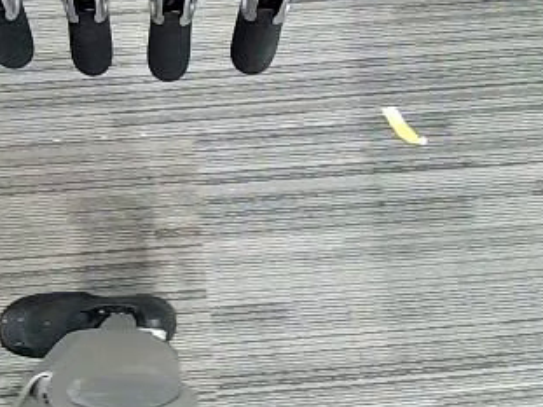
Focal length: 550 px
[INFO] sensor-to-point <346, 89> distance: 718 mm
[INFO] estimated depth of point <192, 233>: 652 mm
[INFO] dist point <220, 266> to point <95, 229>: 155 mm
[INFO] point <426, 191> observed depth: 728 mm
[INFO] point <95, 229> depth value: 620 mm
